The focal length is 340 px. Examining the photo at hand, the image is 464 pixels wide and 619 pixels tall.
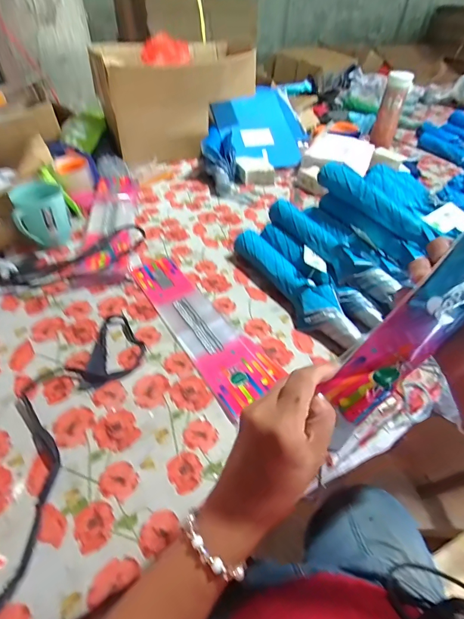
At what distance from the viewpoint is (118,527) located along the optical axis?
32.5cm

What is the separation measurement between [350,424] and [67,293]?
47.9 cm

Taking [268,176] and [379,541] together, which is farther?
[268,176]

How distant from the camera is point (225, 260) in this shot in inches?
25.00

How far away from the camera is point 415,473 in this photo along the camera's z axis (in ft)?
3.38

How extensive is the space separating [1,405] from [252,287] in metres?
0.39

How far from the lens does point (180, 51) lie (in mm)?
881

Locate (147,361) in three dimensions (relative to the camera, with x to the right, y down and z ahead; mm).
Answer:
(-117, 72, 467)

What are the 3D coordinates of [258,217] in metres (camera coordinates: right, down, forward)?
(0.060, -0.205, 0.755)

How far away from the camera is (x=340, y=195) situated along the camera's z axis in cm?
59.9

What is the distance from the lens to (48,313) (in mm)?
522

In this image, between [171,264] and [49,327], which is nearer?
[49,327]

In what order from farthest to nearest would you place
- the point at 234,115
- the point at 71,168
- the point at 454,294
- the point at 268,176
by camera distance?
1. the point at 234,115
2. the point at 268,176
3. the point at 71,168
4. the point at 454,294

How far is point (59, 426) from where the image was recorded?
1.290 feet

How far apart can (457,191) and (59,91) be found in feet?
3.66

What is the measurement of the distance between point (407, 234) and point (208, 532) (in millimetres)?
488

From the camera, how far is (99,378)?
1.450 ft

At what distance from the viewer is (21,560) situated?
11.96 inches

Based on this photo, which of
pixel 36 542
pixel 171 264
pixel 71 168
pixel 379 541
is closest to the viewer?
pixel 36 542

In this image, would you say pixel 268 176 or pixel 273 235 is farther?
pixel 268 176

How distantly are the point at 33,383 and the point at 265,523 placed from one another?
34.3 centimetres

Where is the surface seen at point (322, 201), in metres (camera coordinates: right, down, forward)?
(0.179, -0.214, 0.667)

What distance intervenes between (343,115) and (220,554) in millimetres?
1328
